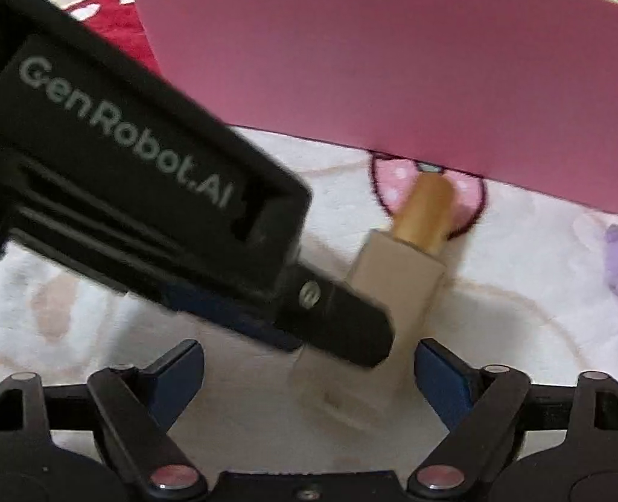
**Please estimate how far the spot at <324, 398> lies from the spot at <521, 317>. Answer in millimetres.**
About 85 millimetres.

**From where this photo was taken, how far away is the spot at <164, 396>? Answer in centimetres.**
About 10.2 centimetres.

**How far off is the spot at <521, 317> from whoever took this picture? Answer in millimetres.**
About 170 millimetres.

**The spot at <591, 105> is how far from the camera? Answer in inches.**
About 6.1 inches.

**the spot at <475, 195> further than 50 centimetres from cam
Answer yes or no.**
No.

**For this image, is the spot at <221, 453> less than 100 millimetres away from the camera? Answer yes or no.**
No.

